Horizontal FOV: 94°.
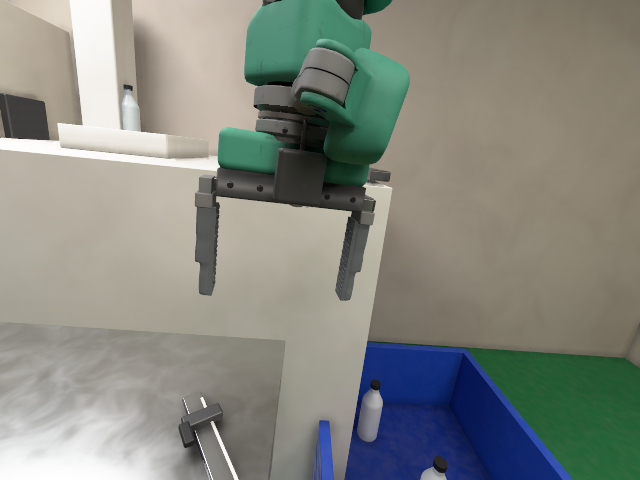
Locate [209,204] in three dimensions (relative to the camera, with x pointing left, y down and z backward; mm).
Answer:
(82, -26, -224)

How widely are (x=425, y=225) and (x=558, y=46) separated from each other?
47.92 inches

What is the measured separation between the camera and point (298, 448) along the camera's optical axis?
1.054 meters

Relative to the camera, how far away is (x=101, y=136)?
3.327 ft

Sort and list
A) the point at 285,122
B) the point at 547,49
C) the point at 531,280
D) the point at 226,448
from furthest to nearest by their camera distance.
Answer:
the point at 531,280
the point at 547,49
the point at 226,448
the point at 285,122

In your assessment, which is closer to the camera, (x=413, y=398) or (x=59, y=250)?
(x=59, y=250)

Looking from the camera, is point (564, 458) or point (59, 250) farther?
point (564, 458)

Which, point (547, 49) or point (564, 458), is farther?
point (547, 49)

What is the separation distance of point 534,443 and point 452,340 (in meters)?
1.192

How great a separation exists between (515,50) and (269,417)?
7.071 ft

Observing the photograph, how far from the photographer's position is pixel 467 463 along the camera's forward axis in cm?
127.9

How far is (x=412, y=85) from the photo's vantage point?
1.709 meters

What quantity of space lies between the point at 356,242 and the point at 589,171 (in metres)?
2.366

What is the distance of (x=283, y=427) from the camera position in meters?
1.026

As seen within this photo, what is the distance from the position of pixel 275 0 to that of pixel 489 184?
2.028 metres

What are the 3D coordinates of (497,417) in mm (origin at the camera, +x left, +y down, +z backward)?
(-716, 716, -1209)

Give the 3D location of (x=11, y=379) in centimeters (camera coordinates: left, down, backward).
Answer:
(49.6, 22.4, -48.2)

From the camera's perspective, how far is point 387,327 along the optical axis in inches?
84.16

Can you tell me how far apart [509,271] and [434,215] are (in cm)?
68.8

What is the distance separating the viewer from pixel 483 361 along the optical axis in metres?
2.065

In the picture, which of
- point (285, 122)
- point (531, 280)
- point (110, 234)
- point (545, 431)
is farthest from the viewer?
point (531, 280)

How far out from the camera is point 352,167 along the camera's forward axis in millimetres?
225

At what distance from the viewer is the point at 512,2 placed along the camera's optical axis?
5.300 ft
